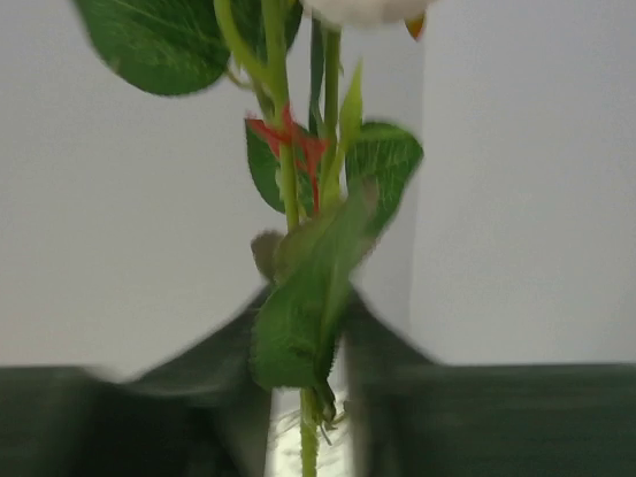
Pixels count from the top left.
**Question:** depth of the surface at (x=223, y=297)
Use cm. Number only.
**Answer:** 51.7

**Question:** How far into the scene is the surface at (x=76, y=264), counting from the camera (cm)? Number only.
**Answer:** 42.7

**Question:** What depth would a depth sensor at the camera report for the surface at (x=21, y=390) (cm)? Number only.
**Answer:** 3.4

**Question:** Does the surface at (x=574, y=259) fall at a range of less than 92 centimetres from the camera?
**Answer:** yes

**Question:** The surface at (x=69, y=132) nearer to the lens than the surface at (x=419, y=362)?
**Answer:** no

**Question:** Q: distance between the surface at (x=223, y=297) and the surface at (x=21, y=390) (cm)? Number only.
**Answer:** 49.4

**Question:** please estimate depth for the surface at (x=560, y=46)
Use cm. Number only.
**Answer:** 36.6

